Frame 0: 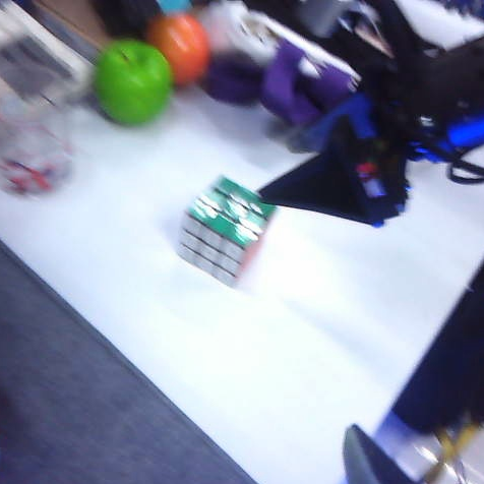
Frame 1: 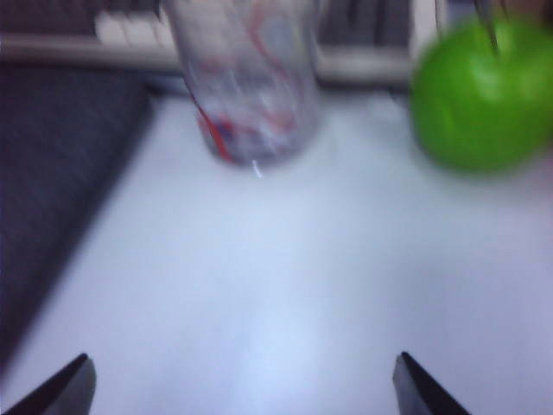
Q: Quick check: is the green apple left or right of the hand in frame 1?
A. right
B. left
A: A. right
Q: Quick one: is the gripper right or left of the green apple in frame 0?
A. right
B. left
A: A. right
